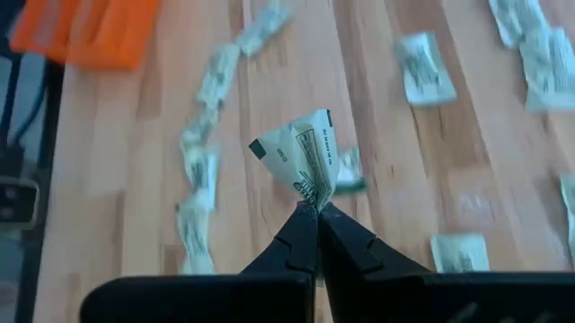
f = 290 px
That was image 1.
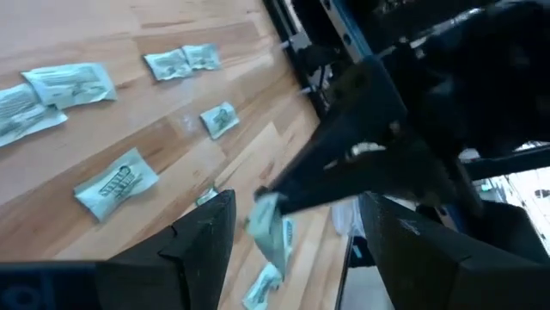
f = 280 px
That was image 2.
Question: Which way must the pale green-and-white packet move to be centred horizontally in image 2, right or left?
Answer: right

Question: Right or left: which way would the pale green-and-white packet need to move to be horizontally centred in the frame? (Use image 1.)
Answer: left

